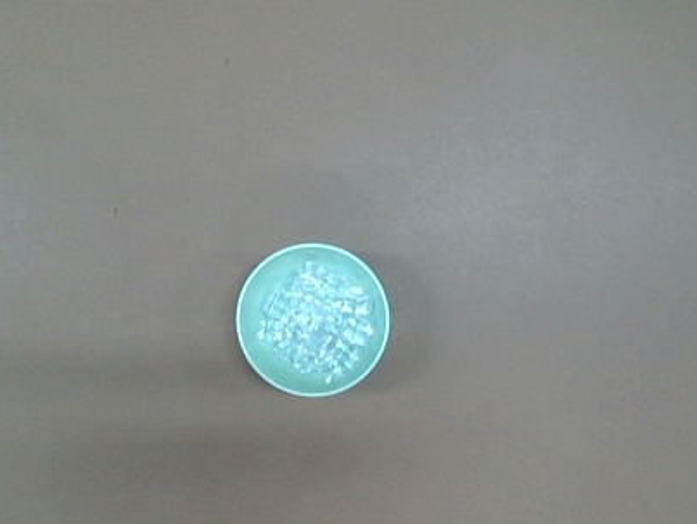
Range to pixel (341, 146), in cm?
63.7 cm

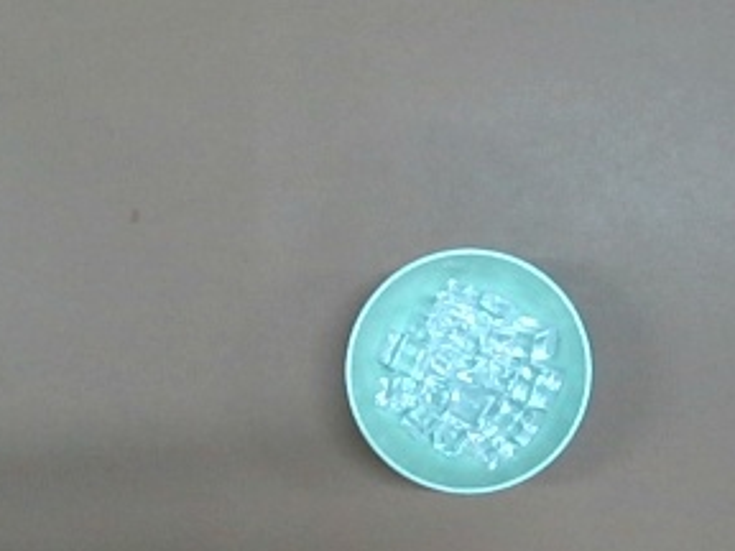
Range to pixel (567, 322), in cm?
55.1 cm

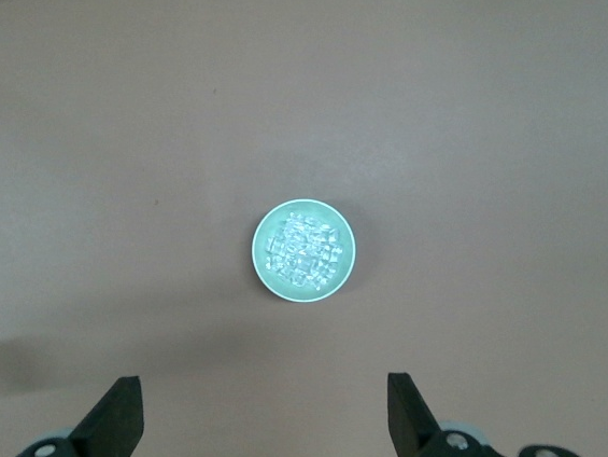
Range to pixel (142, 310), in cm?
59.0 cm

